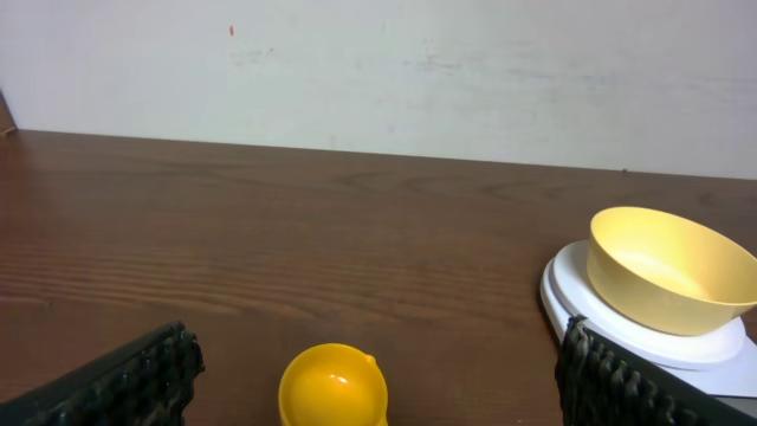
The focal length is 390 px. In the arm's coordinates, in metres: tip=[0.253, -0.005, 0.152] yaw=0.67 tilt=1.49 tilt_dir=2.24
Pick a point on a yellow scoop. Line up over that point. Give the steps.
Yellow scoop: at (332, 386)
Spot straight below the gripper: below the image
Offset right in the image ≈ -0.021 m
Offset up in the image ≈ 0.091 m
Image right, in the arm's axes = (cos(yaw), sin(yaw)) = (cos(0.67), sin(0.67)) = (0.784, 0.621)
Image up, in the arm's axes = (-sin(yaw), cos(yaw)) = (-0.621, 0.784)
Move = offset right · image right + offset up · image up = -0.021 · (0.784, 0.621) + 0.091 · (-0.621, 0.784) = (-0.073, 0.058) m
Goal = tip + move = (0.253, -0.005) + (-0.073, 0.058) = (0.180, 0.053) m
Length of the move = √((-0.073)² + 0.058²) = 0.093 m
Lined up to begin with (within 0.02 m)? 0.093 ≥ 0.02, so no
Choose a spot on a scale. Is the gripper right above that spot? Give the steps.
Scale: at (711, 360)
Spot straight below the gripper: below the image
Offset right in the image ≈ 0.246 m
Offset up in the image ≈ 0.117 m
Image right, in the arm's axes = (cos(yaw), sin(yaw)) = (cos(0.67), sin(0.67)) = (0.784, 0.621)
Image up, in the arm's axes = (-sin(yaw), cos(yaw)) = (-0.621, 0.784)
Move = offset right · image right + offset up · image up = 0.246 · (0.784, 0.621) + 0.117 · (-0.621, 0.784) = (0.120, 0.244) m
Goal = tip + move = (0.253, -0.005) + (0.120, 0.244) = (0.373, 0.239) m
Length of the move = √(0.120² + 0.244²) = 0.272 m
Lined up (within 0.02 m)? 0.272 ≥ 0.02, so no
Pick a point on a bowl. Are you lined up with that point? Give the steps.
Bowl: at (671, 272)
Spot straight below the gripper: below the image
Offset right in the image ≈ 0.259 m
Offset up in the image ≈ 0.195 m
Image right, in the arm's axes = (cos(yaw), sin(yaw)) = (cos(0.67), sin(0.67)) = (0.784, 0.621)
Image up, in the arm's axes = (-sin(yaw), cos(yaw)) = (-0.621, 0.784)
Move = offset right · image right + offset up · image up = 0.259 · (0.784, 0.621) + 0.195 · (-0.621, 0.784) = (0.082, 0.314) m
Goal = tip + move = (0.253, -0.005) + (0.082, 0.314) = (0.335, 0.309) m
Length of the move = √(0.082² + 0.314²) = 0.325 m
Lined up (within 0.02 m)? 0.325 ≥ 0.02, so no
